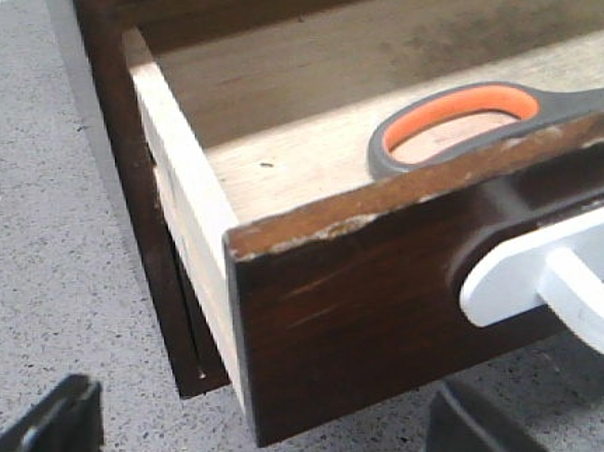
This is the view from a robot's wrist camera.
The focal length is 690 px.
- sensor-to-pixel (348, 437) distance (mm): 312
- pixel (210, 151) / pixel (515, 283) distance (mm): 141
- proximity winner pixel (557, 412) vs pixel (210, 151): pixel (210, 151)
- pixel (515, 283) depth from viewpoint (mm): 169
